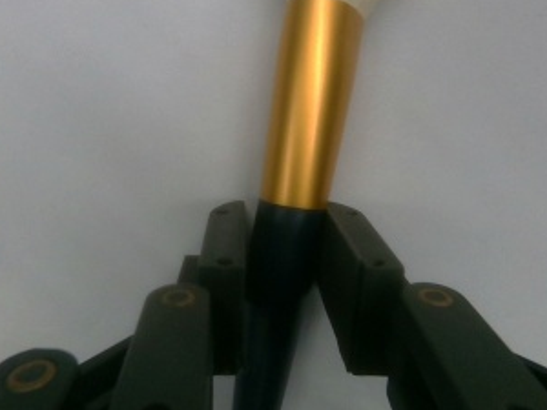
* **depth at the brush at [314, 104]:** 80 millimetres
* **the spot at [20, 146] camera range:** 109 millimetres
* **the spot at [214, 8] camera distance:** 108 millimetres
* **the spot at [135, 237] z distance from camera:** 114 millimetres
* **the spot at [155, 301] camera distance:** 64 millimetres
